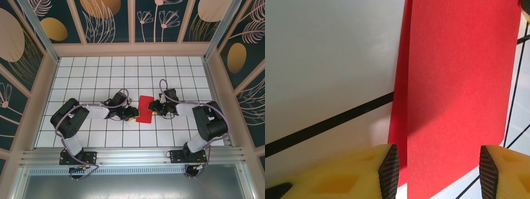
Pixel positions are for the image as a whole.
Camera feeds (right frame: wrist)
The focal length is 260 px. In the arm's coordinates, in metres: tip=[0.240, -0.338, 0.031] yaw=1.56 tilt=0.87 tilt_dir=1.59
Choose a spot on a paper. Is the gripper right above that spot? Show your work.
Paper: pixel (469, 49)
Spot straight below the gripper: (405, 134)
Gap right in the image ≈ 0.044 m
Gap up in the image ≈ 0.024 m
Image right, in the arm's axes = (cos(yaw), sin(yaw)) = (cos(1.56), sin(1.56)) = (0.011, 1.000)
Image up, in the arm's axes = (-sin(yaw), cos(yaw)) = (-1.000, 0.011)
Move = gap right × image right + gap up × image up = 0.044 × (0.011, 1.000) + 0.024 × (-1.000, 0.011) = (-0.024, 0.044) m
Target = tip + move = (0.240, -0.338) + (-0.024, 0.044) = (0.216, -0.294) m
Distance to move = √((-0.024)² + 0.044²) = 0.050 m
Lined up (within 0.02 m)? 0.050 ≥ 0.02, so no
